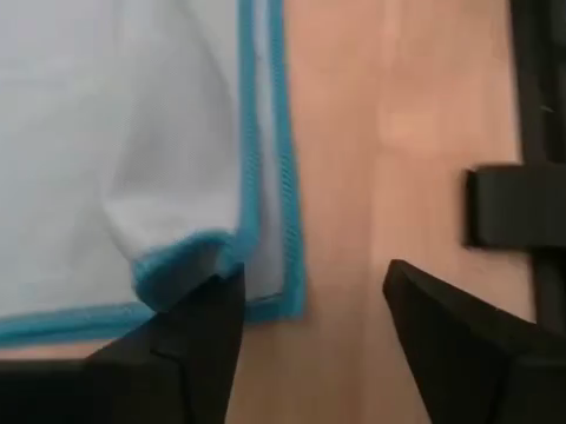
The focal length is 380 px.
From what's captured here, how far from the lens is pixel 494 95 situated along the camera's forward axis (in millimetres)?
122

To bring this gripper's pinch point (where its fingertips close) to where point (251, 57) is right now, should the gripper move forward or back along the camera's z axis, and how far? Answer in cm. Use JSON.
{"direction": "forward", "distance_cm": 2.7}

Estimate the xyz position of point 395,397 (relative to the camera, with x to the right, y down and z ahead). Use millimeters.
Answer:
(29, 48, 97)

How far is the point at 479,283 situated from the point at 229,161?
82 millimetres

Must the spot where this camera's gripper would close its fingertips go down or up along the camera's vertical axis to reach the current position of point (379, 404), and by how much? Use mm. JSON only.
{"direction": "down", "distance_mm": 30}

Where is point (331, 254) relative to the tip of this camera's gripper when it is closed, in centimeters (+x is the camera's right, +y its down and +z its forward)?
(0.4, -0.8, 0.1)

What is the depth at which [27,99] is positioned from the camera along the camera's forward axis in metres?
0.14

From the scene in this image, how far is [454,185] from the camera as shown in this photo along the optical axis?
0.372 feet

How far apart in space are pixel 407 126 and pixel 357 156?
0.02 meters

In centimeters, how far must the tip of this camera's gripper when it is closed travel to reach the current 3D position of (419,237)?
3.1

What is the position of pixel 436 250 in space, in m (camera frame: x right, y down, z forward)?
(0.044, 0.011, 0.108)

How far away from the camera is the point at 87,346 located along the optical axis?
0.369ft

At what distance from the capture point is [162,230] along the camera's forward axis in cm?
11.6

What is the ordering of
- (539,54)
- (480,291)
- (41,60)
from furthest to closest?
(41,60), (539,54), (480,291)

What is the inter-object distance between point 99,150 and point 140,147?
0.061 ft

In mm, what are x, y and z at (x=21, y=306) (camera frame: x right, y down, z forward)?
(-82, 30, 118)

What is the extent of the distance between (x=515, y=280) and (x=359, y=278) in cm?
4.2

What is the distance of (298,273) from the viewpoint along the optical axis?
109mm

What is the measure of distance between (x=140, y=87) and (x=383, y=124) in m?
0.08

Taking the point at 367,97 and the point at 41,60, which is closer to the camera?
the point at 367,97

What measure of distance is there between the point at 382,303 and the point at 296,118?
6.5cm

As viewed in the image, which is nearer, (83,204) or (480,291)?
(480,291)

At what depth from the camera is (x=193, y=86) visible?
0.435ft

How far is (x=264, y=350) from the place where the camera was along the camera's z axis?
105mm

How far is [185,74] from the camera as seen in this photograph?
5.28 inches

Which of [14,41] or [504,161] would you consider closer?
[504,161]

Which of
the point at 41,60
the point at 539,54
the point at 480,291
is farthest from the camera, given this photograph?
the point at 41,60
